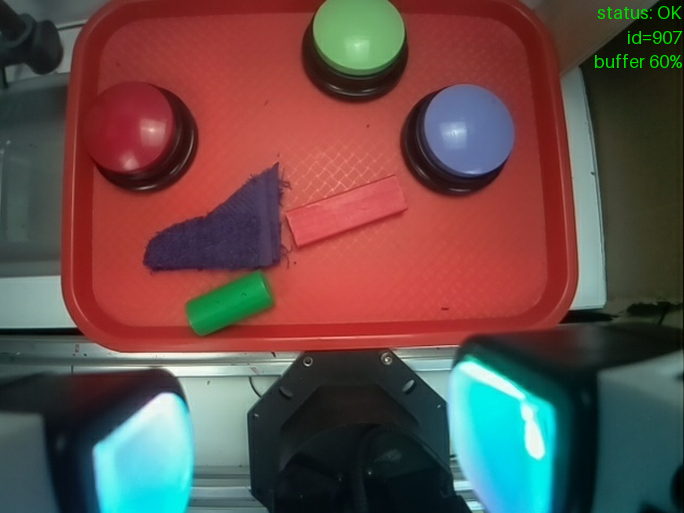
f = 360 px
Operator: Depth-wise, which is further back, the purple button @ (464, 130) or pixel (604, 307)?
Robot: pixel (604, 307)
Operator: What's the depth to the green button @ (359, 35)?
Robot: 26.6 centimetres
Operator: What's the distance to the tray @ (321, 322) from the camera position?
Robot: 28.1 centimetres
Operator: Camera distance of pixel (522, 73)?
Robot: 31.1 centimetres
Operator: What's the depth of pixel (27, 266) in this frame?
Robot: 26.5 centimetres
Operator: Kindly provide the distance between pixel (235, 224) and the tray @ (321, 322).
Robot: 10.3 centimetres
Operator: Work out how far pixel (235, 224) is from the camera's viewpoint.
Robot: 27.2 centimetres
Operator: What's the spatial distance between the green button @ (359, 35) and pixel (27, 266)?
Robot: 32.7 centimetres
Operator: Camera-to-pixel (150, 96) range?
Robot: 25.0 centimetres
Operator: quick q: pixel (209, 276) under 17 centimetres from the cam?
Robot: no
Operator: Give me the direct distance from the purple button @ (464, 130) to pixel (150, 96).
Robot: 23.5 centimetres
